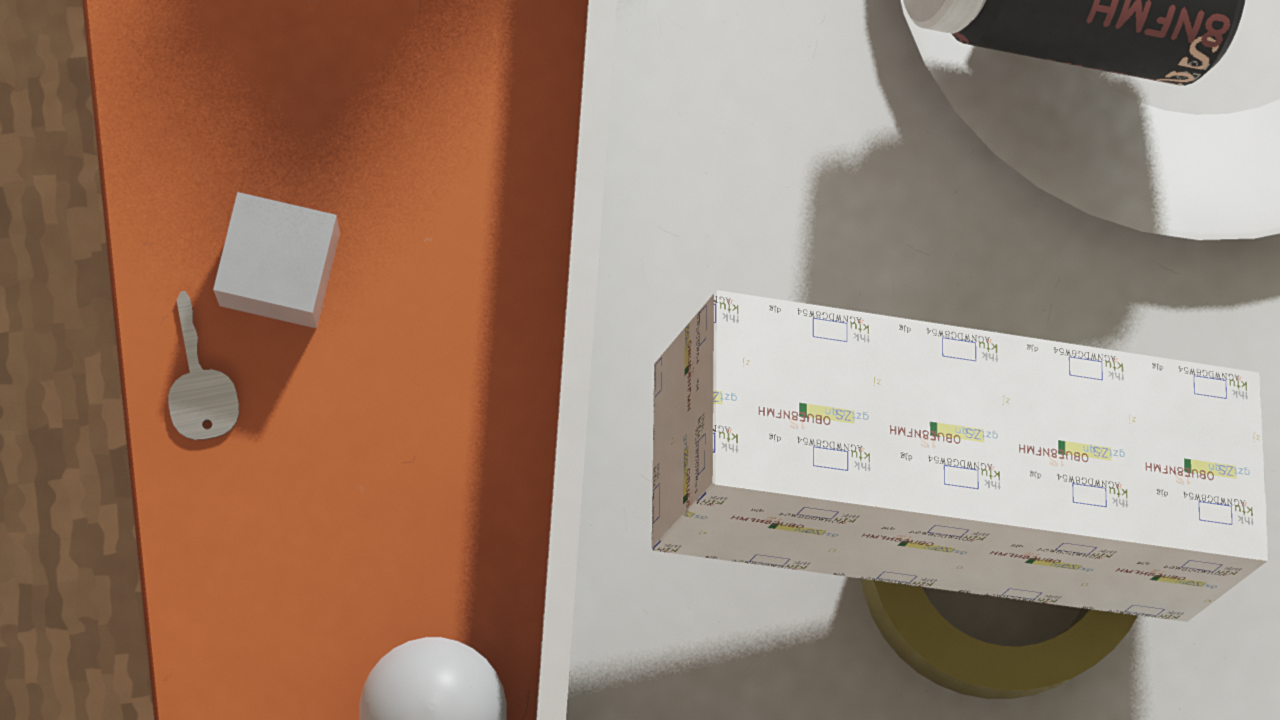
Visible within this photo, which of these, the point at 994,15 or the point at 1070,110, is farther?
the point at 1070,110

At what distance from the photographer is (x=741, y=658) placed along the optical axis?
5.573ft

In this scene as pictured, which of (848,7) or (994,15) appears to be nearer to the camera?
(994,15)

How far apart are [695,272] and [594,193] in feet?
0.279

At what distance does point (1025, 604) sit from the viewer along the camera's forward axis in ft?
5.596

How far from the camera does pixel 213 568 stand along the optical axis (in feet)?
5.578

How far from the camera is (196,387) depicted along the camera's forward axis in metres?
1.707

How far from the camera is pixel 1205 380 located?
1610 millimetres

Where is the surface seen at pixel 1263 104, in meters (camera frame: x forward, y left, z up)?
(1.735, -0.249, 0.102)

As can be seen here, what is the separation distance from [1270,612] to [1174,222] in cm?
15.8

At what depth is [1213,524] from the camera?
5.206 feet

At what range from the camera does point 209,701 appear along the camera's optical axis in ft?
5.553

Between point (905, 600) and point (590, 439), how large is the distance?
145 mm

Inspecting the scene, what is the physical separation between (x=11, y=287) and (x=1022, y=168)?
2.649 feet

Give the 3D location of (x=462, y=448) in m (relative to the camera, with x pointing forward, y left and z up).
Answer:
(1.710, 0.070, -0.035)

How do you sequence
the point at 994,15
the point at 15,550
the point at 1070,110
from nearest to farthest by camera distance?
the point at 994,15 < the point at 1070,110 < the point at 15,550

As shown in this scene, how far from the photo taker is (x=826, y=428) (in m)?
1.550
